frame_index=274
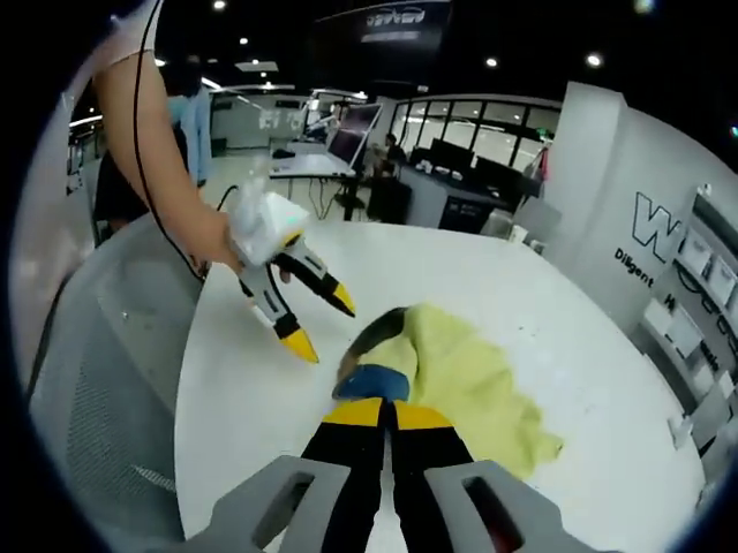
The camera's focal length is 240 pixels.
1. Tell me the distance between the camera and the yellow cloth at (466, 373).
11.0 in
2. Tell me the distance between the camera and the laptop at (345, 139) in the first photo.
29.5 in
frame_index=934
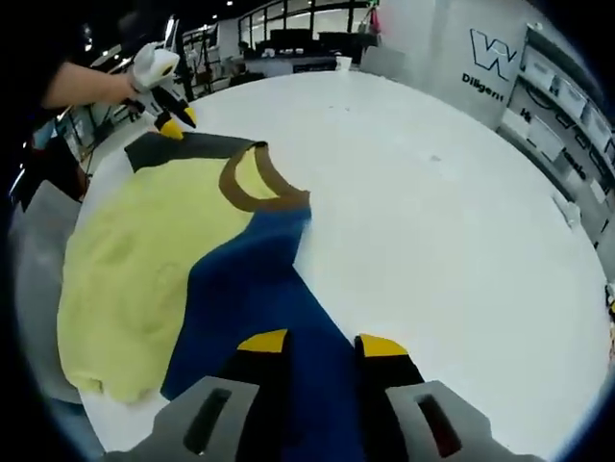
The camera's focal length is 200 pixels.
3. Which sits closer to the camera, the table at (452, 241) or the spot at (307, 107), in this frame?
the table at (452, 241)
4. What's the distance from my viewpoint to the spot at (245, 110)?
13.9 in
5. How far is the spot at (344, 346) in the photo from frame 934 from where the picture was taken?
4.4 in
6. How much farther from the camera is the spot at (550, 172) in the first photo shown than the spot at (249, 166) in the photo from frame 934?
67.6 in
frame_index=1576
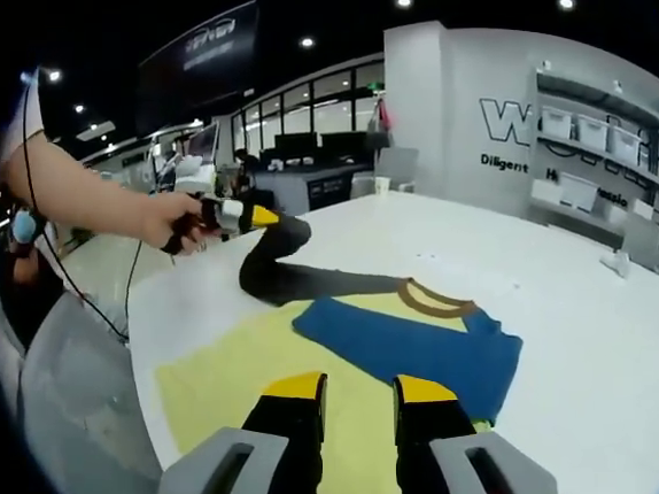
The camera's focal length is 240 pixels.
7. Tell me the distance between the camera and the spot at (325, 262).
20.6 in
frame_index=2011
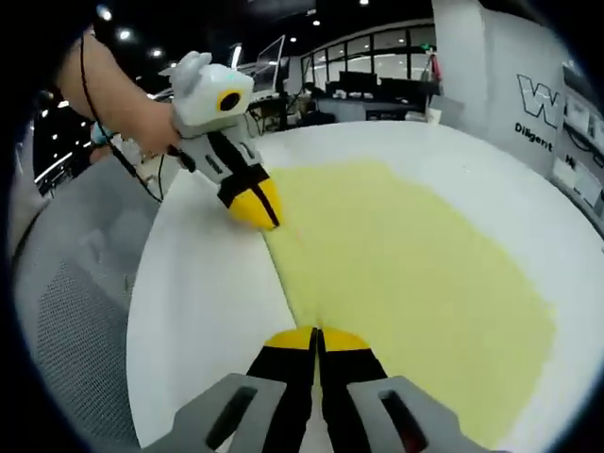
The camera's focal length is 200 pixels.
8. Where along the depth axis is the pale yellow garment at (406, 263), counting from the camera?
6.2 in
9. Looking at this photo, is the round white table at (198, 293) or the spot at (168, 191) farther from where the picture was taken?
the spot at (168, 191)
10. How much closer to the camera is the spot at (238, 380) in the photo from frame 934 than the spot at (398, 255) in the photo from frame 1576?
18.6 in
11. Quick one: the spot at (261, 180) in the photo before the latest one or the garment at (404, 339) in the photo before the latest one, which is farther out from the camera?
the spot at (261, 180) in the photo before the latest one
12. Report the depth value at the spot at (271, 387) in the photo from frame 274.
9.7 in
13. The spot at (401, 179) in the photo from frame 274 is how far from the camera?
106.8 in
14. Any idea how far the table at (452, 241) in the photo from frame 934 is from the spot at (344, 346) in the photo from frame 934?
5.7 in
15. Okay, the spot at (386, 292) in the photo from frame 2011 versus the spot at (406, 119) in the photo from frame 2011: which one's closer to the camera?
the spot at (386, 292) in the photo from frame 2011
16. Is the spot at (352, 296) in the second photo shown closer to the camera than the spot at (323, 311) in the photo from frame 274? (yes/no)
yes
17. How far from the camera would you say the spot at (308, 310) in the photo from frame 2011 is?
5.3 in
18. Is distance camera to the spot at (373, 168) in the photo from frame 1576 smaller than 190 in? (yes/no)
yes
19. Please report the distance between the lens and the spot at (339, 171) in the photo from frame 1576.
97.6 in
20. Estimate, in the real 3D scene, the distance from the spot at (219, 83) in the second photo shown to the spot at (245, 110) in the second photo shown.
160.3 in
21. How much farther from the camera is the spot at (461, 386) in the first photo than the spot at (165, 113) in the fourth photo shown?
4.8 in
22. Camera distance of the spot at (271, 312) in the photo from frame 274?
9.7 in
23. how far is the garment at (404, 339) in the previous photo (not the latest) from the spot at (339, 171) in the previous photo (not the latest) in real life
93.2 in
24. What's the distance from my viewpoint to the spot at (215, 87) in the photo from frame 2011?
4.9 in
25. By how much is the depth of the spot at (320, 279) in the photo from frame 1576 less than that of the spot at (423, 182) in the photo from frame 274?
75.4 in
